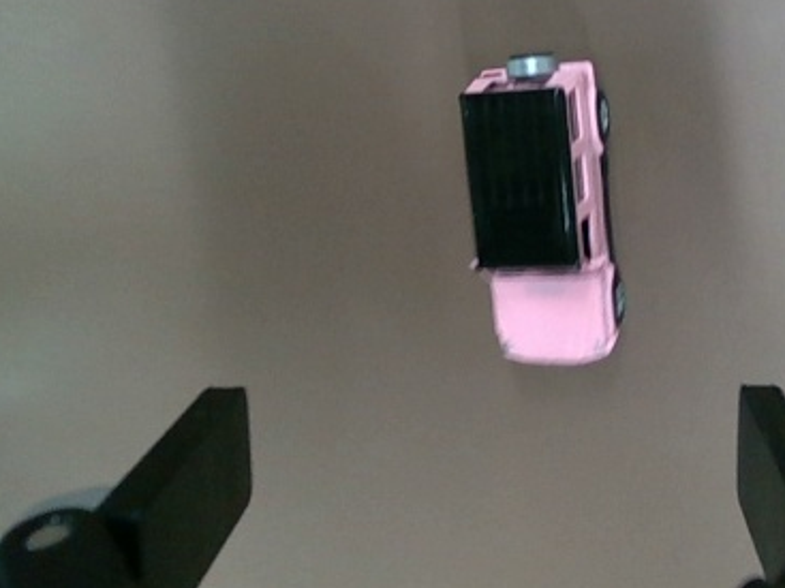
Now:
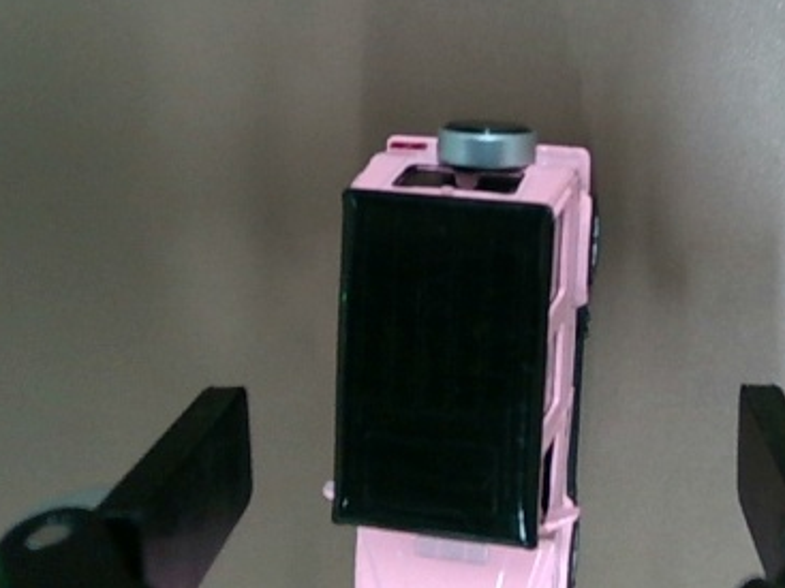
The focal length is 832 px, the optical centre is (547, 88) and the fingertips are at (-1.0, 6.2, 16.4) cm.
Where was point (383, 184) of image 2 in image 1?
[478, 91]
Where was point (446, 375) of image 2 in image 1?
[522, 177]
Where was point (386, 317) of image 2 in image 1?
[488, 151]
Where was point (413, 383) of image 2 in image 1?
[507, 183]
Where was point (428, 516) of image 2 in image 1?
[524, 259]
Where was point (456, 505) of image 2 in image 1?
[537, 251]
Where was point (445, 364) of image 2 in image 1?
[521, 171]
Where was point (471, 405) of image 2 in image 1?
[537, 196]
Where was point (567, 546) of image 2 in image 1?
[610, 287]
